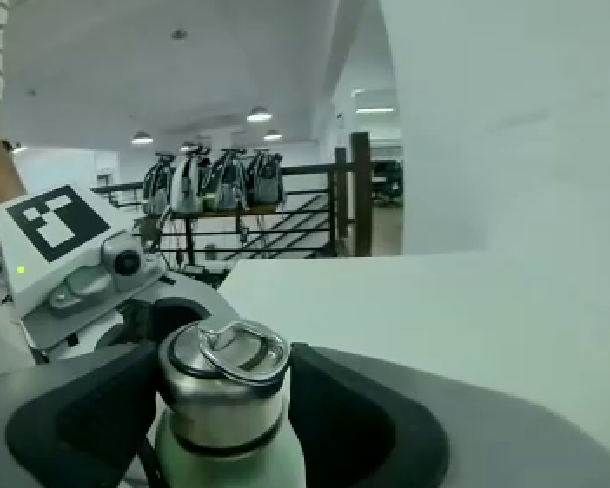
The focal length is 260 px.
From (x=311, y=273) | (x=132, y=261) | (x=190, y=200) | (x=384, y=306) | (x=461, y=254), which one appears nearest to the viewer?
(x=132, y=261)

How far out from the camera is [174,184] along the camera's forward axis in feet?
5.58

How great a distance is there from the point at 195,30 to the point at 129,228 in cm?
418.5

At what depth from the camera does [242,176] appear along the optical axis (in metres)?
1.83

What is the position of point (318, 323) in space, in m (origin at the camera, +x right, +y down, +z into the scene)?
(0.022, 0.114, 0.382)

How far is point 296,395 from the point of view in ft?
0.35

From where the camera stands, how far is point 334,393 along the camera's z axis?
0.09m

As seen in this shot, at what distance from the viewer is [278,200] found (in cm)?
210.8

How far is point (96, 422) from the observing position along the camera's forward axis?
5.8cm

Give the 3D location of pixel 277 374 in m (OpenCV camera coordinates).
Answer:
(-0.009, 0.053, 0.102)

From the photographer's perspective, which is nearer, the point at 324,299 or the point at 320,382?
the point at 320,382

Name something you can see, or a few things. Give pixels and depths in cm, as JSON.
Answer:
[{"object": "steel lid", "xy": [223, 388], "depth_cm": 9.2}]

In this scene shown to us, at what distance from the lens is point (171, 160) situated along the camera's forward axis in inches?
74.84

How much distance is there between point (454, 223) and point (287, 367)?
32.91 inches

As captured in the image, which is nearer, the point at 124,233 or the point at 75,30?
the point at 124,233

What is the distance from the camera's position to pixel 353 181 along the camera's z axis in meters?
2.48

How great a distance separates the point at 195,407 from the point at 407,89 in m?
1.24

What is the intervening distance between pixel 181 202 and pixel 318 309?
1.65 m
